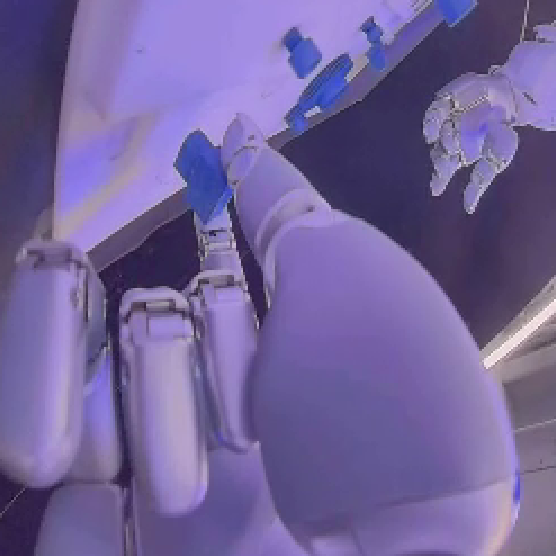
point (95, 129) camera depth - 0.086 m
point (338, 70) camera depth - 0.234 m
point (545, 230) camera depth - 0.967 m
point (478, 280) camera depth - 1.102 m
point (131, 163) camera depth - 0.130 m
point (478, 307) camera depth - 1.150 m
